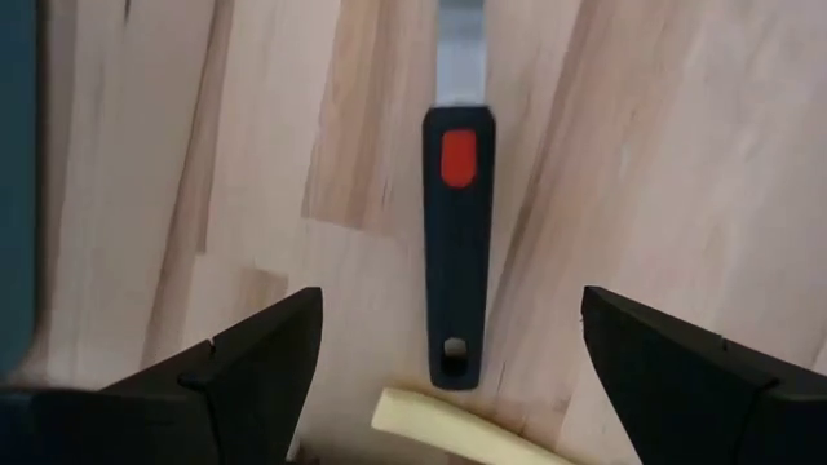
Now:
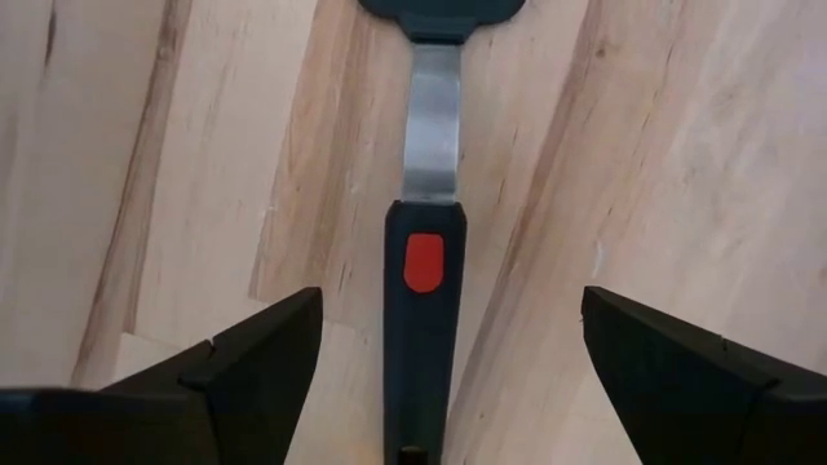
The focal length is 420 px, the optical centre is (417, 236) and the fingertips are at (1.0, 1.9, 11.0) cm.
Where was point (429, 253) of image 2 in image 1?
[463, 148]
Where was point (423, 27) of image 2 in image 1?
out of view
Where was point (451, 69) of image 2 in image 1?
out of view
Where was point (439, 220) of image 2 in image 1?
[471, 118]
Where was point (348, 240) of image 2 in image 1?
[388, 160]
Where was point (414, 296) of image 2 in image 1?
[451, 191]
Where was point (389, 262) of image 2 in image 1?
[427, 163]
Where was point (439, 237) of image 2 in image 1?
[472, 131]
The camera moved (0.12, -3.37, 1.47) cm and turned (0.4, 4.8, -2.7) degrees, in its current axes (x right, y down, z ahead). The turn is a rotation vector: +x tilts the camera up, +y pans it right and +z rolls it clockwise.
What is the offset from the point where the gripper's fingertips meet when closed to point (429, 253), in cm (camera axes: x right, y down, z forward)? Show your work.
In image 1: (463, 148)
Lens distortion: small
With the camera's turn undone = (463, 148) rotated by (-0.4, -4.8, 2.7) degrees = (432, 153)
Disparity in y = 153 − 253 = -100 px
Pixels from centre = 153 − 236 = -83 px
Depth = (focal length × move down − pixels from centre × move ahead) / disparity = (420 × (-3.37) − (-83) × 1.47) / (-100) = (-1415.4 − (-122.01)) / (-100) = -1293.39 / (-100) = 12.9 cm
Right of the camera = (x − centre x) × depth / focal length = (429 − 417) × 12.9 / 420 = 0.4 cm
Down from the camera = (y − centre y) × depth / focal length = (253 − 236) × 12.9 / 420 = 0.5 cm
From the fingertips = (right, down, depth) − fingertips = (0.4, 0.5, 12.9) − (1.0, 1.9, 11.0) = (-0.6, -1.4, 1.9) cm
Between the fingers? no
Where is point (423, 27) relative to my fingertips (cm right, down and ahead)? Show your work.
In image 1: out of view, so can't triangulate
Depth by eye ≈ 14.2 cm
Right of the camera = (x − centre x) × depth / focal length = (423 − 417) × 14.2 / 420 = 0.2 cm
Down from the camera = (y − centre y) × depth / focal length = (27 − 236) × 14.2 / 420 = -7.1 cm
From the fingertips = (right, down, depth) − fingertips = (0.2, -7.1, 14.2) − (1.0, 1.9, 11.0) = (-0.8, -9.0, 3.2) cm
Between the fingers? no
